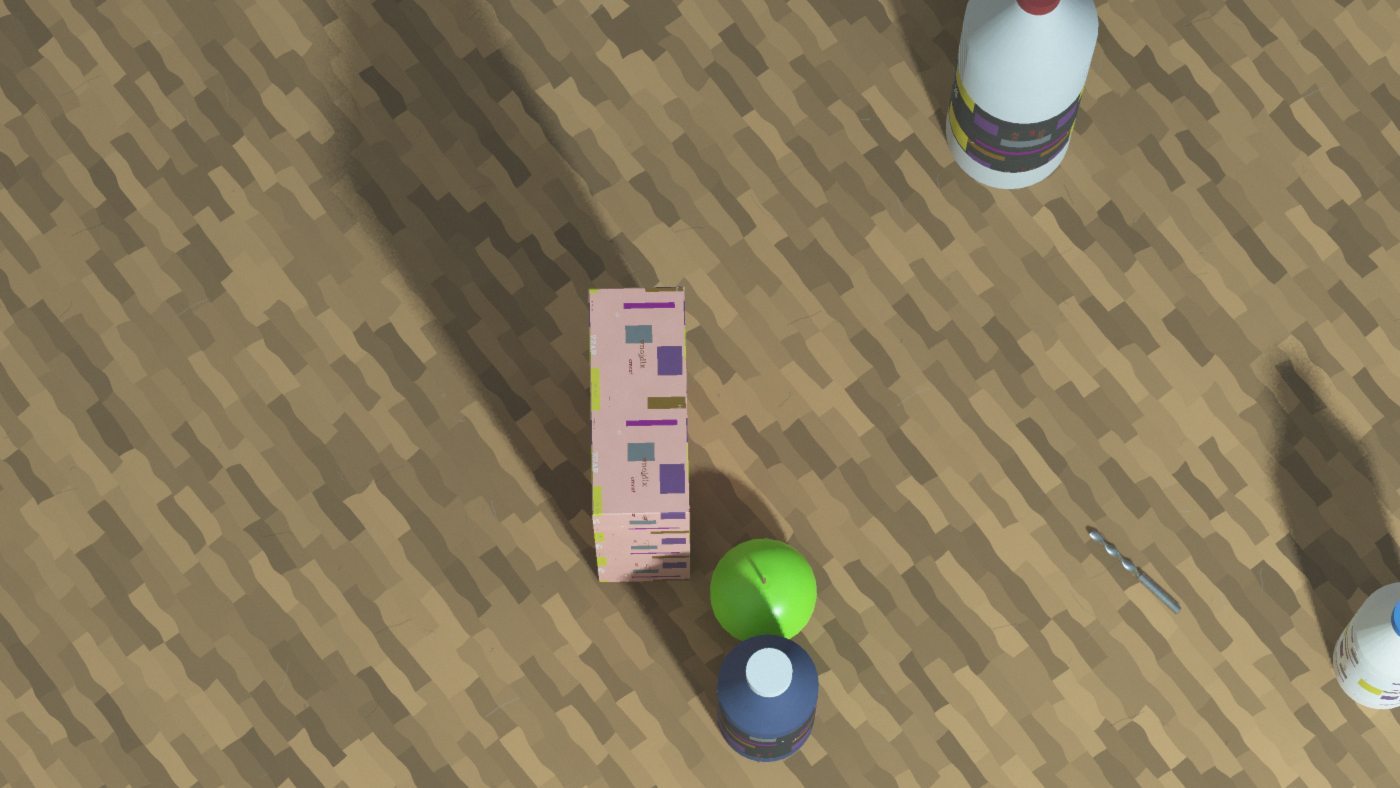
the box at pixel x=639, y=433 / the spot at pixel x=529, y=712 distance: 0.27 meters
the bottle at pixel x=767, y=698 camera distance: 2.98 meters
range to the box at pixel x=639, y=433: 2.95 meters
the spot at pixel x=78, y=375 distance from viewpoint: 3.18 meters
camera depth of the spot at pixel x=529, y=712: 3.12 meters
distance from camera to the spot at pixel x=1045, y=130: 3.09 meters
est. distance the spot at pixel x=1045, y=130 to the bottle at pixel x=767, y=698: 0.43 meters
